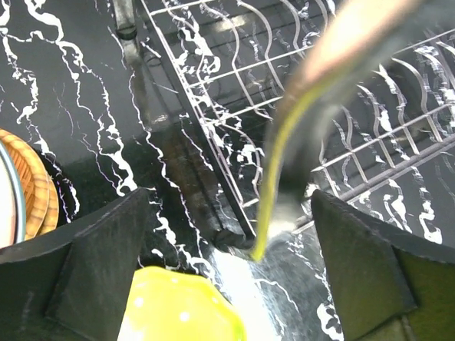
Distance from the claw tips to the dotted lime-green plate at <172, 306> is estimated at 7.1 inches.
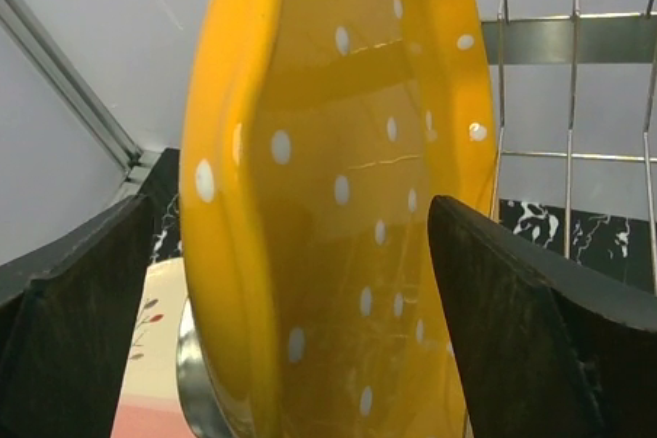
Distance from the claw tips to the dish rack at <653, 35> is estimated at 7.5 inches.
